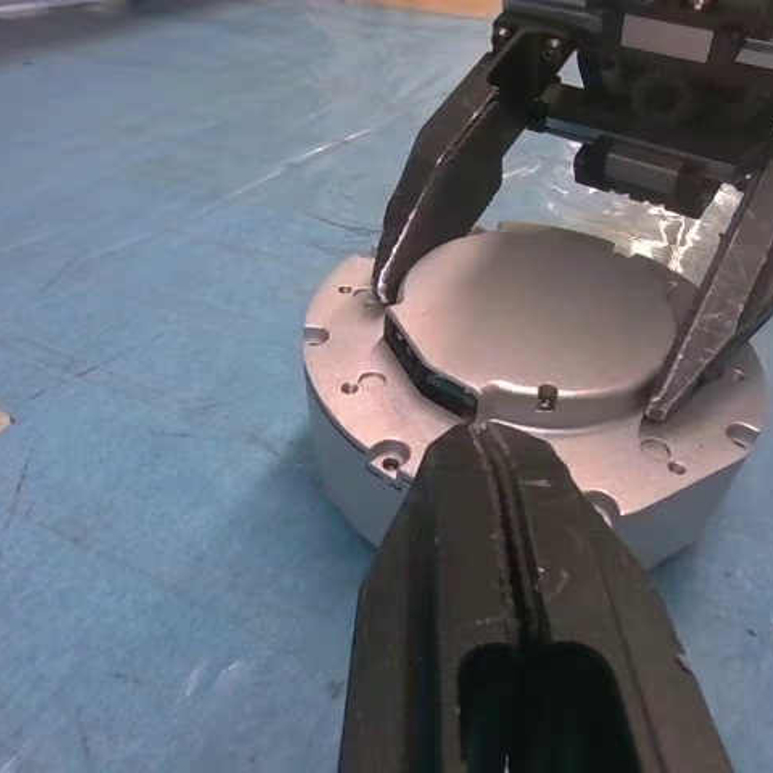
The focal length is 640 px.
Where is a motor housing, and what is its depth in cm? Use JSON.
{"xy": [361, 467], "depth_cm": 11.1}
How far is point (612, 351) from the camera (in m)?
0.12
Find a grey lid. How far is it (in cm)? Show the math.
Pixel: (538, 308)
Endpoints: (409, 272), (656, 376)
Span in pixels = √((656 - 409)² + (376 - 272)²) = 268 px
True span ≈ 5.4 cm
Depth = focal length × true span / span in pixels = 640 × 5.4 / 268 = 12.9 cm
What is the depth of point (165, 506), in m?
0.14
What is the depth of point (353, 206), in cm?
26.1
